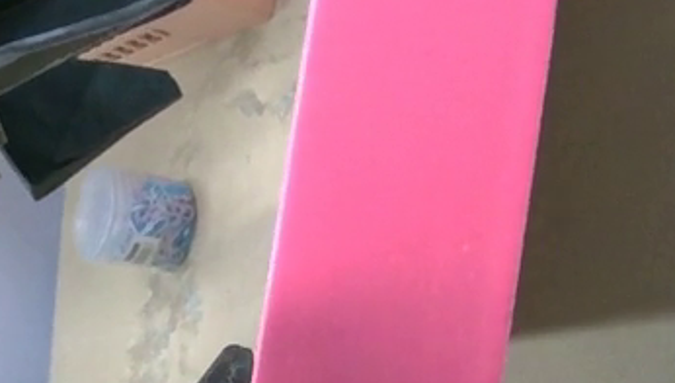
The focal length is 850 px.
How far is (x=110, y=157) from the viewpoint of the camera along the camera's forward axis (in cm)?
64.7

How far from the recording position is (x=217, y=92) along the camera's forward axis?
1.719 ft

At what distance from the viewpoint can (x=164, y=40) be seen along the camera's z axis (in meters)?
0.550

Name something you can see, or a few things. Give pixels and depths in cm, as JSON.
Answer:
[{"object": "pink rail", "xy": [426, 186], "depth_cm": 7.1}]

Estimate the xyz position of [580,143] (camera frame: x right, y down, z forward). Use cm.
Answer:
(8.3, -1.6, 29.4)

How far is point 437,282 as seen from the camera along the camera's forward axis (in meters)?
0.070

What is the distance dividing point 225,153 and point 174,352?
0.126m

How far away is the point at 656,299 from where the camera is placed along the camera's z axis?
0.846 ft

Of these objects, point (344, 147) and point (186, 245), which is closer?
point (344, 147)

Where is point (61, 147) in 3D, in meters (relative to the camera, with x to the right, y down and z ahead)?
(-0.118, -0.018, 0.363)

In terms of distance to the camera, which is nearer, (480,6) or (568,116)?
(480,6)

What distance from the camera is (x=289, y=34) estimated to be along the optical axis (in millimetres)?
473

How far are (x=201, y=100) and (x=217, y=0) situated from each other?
85 millimetres

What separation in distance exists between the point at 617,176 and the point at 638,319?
0.156ft

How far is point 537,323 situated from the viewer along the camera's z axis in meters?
0.294

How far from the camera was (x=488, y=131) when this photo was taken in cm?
7.2

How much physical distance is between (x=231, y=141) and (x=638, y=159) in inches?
10.96
